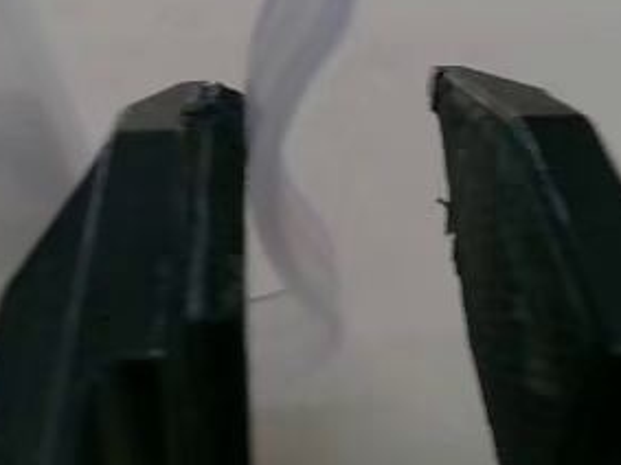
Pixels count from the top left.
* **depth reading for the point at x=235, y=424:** 6.5 cm
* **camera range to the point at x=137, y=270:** 6.0 cm
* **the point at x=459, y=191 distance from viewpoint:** 8.5 cm
